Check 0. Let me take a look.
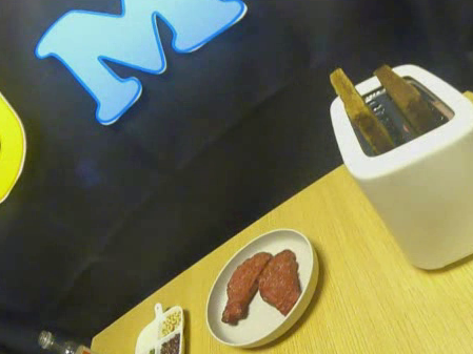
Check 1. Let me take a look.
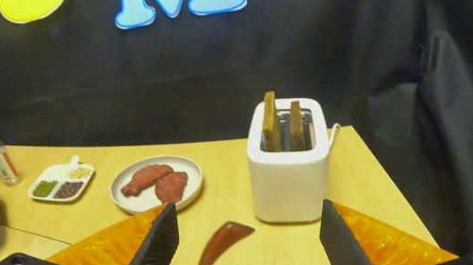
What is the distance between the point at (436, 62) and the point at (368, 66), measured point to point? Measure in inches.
8.5 inches
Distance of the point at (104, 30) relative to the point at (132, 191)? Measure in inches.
19.6 inches
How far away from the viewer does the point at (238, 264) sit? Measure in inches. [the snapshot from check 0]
21.8 inches
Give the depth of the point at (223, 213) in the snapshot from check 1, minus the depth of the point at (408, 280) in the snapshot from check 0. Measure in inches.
9.0 inches
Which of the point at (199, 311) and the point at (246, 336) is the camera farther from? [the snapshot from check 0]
the point at (199, 311)
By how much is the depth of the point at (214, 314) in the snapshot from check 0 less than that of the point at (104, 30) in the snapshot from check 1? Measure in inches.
9.2 inches
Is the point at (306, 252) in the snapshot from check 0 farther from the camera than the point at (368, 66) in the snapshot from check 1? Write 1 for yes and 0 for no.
0
